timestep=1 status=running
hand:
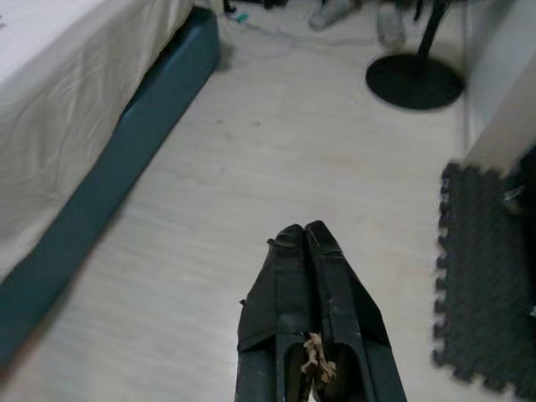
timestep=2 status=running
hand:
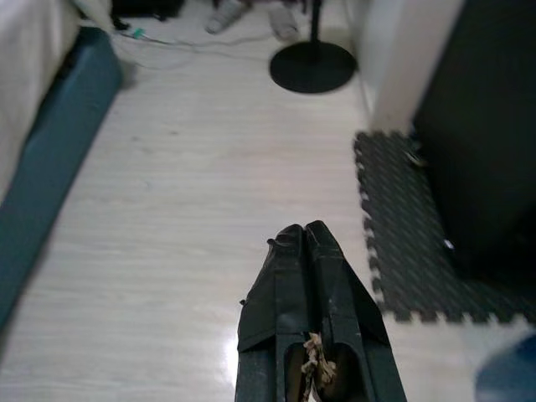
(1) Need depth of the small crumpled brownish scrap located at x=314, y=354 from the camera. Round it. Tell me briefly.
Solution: 7 cm, roughly.
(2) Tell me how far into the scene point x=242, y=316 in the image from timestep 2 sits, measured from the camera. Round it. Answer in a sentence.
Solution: It's 8 cm away.
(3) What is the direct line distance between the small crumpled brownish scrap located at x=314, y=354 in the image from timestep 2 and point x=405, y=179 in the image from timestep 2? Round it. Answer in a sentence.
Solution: The distance is about 99 cm.
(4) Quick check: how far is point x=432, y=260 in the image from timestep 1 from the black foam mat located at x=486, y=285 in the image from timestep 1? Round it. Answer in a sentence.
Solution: I get 13 cm.
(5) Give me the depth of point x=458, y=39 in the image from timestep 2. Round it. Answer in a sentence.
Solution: It's roughly 79 cm from the lens.
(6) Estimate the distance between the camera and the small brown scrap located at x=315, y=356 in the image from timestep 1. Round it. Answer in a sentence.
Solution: The depth is 7 cm.
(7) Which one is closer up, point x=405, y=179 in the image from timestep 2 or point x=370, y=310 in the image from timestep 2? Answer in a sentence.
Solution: Point x=370, y=310 in the image from timestep 2 is closer.
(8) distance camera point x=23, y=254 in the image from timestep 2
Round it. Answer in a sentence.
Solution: I'd say 85 cm.
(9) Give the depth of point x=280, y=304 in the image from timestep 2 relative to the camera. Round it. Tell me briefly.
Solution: Depth: 7 cm.
